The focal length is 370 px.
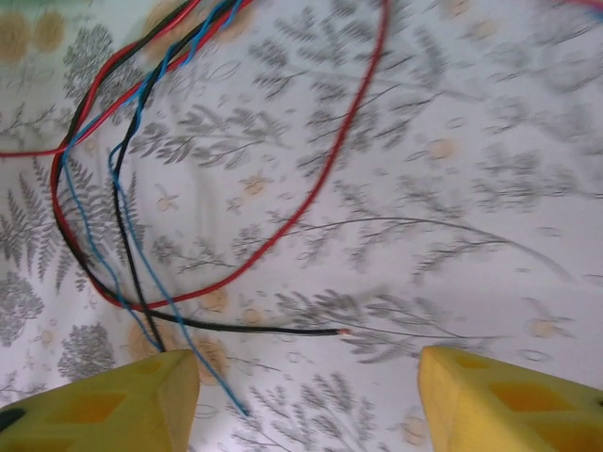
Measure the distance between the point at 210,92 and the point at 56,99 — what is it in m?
0.129

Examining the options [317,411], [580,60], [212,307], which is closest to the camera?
[580,60]

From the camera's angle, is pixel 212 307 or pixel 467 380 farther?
pixel 212 307

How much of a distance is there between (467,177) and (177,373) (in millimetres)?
143

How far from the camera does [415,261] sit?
6.86 inches

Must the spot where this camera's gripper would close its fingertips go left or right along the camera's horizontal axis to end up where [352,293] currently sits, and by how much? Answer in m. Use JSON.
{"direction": "right", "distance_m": 0.023}

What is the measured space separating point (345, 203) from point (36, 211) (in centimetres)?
23.1

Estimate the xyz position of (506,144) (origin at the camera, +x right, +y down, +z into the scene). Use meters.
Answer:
(0.088, -0.036, 0.160)

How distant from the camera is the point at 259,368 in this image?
8.06 inches

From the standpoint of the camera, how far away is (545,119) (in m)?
0.154

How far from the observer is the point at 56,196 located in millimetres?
255

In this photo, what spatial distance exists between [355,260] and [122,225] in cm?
15.3

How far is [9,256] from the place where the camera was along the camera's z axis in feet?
0.911

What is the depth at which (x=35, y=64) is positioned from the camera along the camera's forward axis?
0.262m

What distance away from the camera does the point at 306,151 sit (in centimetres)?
19.2

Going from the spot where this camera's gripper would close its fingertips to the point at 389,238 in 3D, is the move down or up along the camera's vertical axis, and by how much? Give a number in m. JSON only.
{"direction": "up", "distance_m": 0.029}

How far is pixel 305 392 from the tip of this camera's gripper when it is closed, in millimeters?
115

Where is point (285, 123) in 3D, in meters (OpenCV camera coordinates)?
(-0.010, -0.054, 0.196)

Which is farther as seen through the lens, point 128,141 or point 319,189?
point 128,141

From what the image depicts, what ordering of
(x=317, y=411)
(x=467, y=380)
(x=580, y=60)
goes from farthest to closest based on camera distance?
1. (x=317, y=411)
2. (x=580, y=60)
3. (x=467, y=380)

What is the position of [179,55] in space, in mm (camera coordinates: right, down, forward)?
(-74, -101, 216)

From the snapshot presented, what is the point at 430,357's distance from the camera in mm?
86

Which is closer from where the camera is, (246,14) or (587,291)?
(587,291)

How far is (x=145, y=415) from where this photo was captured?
65 mm

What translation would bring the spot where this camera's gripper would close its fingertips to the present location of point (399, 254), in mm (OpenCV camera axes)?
(45, -22, 83)

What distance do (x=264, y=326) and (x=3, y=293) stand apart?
0.739 ft
